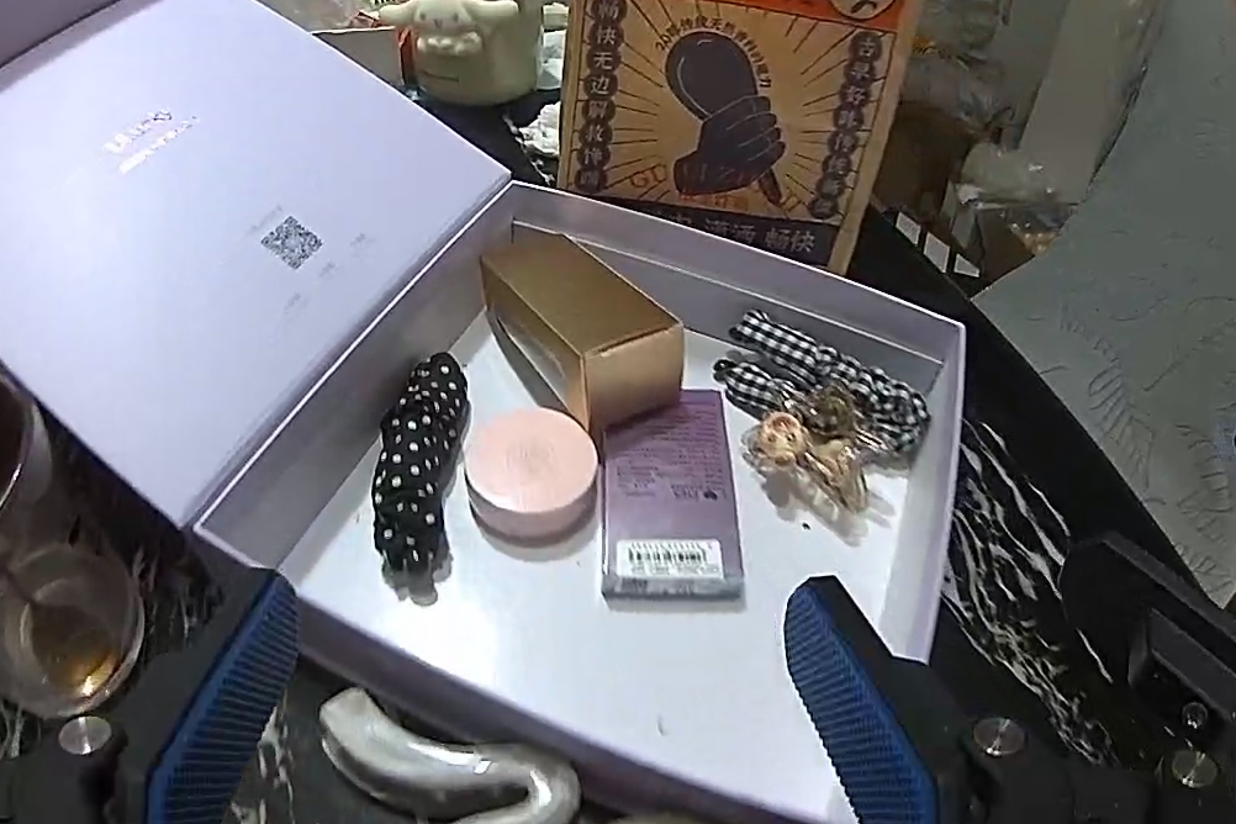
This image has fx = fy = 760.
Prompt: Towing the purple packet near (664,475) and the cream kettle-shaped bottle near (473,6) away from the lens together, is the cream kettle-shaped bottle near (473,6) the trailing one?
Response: no

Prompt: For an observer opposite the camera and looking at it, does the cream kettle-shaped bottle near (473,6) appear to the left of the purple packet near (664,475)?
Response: no

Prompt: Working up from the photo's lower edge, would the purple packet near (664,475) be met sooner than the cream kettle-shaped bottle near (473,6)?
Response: yes

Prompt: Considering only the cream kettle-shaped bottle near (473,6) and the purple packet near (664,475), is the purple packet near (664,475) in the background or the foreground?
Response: the foreground

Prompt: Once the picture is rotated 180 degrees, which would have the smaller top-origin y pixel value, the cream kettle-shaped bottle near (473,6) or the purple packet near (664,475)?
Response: the purple packet

